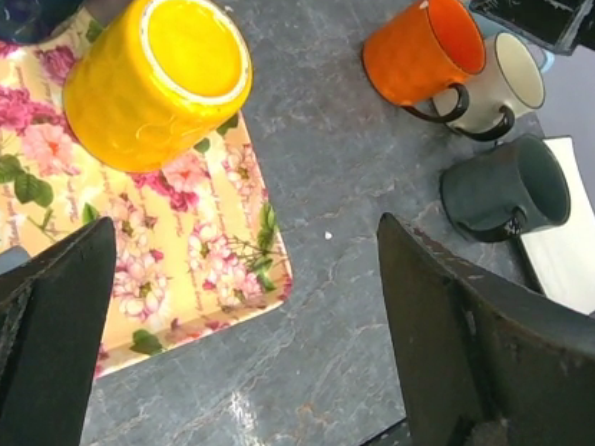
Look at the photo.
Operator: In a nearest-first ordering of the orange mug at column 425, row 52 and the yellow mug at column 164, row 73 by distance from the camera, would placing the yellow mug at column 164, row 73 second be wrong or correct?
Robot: wrong
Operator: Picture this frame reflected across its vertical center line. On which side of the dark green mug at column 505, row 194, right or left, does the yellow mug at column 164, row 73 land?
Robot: right
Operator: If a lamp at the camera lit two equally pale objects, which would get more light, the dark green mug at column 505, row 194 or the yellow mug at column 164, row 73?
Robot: the yellow mug
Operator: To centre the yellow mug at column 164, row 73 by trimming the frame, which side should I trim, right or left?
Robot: right
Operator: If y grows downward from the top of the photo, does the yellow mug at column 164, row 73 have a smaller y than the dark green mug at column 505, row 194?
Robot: yes
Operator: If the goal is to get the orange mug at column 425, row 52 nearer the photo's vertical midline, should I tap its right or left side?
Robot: right
